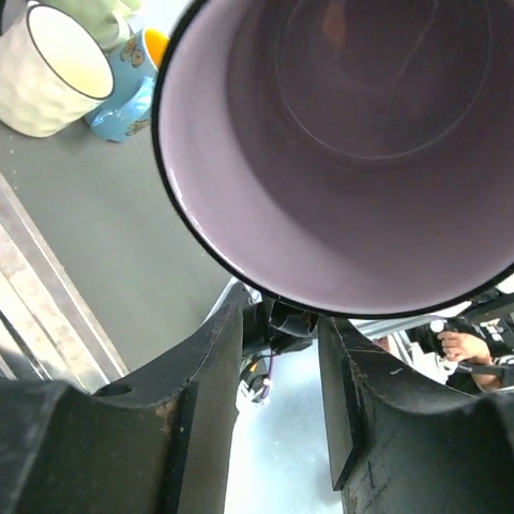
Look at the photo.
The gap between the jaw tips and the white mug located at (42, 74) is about 32.1 centimeters.
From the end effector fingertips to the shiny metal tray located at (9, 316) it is 27.4 centimeters.
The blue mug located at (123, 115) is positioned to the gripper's left.
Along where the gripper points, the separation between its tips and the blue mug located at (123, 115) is 32.3 centimeters.
